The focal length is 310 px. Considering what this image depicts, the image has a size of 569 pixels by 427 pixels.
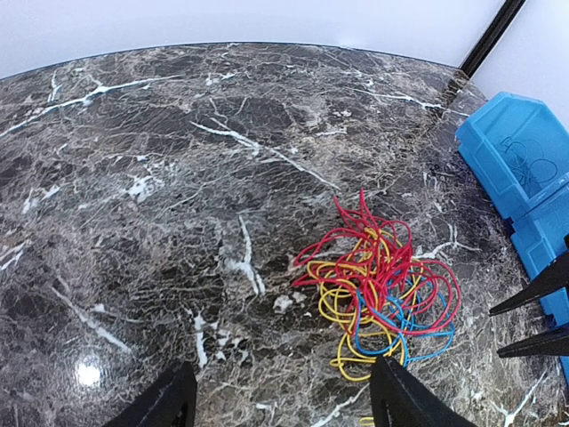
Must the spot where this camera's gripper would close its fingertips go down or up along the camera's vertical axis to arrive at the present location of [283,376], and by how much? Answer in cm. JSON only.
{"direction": "down", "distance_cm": 6.6}

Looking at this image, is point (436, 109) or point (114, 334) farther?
point (436, 109)

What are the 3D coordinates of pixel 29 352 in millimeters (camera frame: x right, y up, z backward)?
(-191, -106, -164)

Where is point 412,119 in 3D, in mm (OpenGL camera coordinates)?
(199, 140, -405)

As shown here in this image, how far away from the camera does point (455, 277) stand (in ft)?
0.932

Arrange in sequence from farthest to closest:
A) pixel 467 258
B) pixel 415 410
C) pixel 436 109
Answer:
pixel 436 109 → pixel 467 258 → pixel 415 410

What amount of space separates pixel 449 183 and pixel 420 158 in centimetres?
5.1

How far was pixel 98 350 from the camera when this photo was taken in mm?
183

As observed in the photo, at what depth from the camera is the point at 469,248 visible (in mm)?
308

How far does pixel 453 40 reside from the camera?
0.547 metres

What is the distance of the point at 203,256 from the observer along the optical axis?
239 mm

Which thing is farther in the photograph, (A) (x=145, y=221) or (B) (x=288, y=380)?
(A) (x=145, y=221)

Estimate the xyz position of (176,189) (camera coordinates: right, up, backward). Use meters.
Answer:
(-0.090, 0.023, -0.263)

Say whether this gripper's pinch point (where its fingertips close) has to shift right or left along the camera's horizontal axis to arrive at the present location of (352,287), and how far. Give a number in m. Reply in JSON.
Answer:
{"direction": "right", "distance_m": 0.059}

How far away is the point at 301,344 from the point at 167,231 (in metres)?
0.141

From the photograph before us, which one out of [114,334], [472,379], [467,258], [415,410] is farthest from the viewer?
[467,258]

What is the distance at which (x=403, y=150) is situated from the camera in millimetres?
362

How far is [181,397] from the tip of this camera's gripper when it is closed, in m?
0.035

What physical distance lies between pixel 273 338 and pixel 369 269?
97 mm

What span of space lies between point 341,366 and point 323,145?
0.226m

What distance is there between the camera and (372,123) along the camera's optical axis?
1.230 feet

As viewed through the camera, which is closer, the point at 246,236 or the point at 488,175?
the point at 246,236

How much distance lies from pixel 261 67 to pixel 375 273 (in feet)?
1.002

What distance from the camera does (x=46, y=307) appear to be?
0.607 ft

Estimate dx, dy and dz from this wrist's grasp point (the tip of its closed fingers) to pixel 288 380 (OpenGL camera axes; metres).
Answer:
(0.006, -0.069, -0.112)

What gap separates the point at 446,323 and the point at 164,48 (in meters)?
0.484

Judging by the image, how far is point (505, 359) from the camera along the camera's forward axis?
0.806 feet
